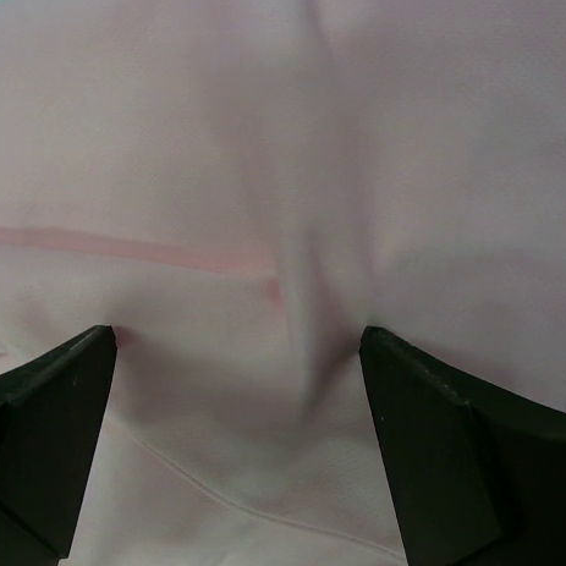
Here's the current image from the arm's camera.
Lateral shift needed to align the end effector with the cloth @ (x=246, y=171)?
I need to move sideways to line up with the cloth @ (x=246, y=171), and the move is 0.1 in to the right.
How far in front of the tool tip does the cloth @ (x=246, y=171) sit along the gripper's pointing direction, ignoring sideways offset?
Depth-wise, along the approach, the cloth @ (x=246, y=171) lies in front of the fingers by 1.3 in.
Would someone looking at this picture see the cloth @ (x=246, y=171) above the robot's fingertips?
Yes.
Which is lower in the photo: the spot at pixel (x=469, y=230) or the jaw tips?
In the photo, the jaw tips appear lower than the spot at pixel (x=469, y=230).
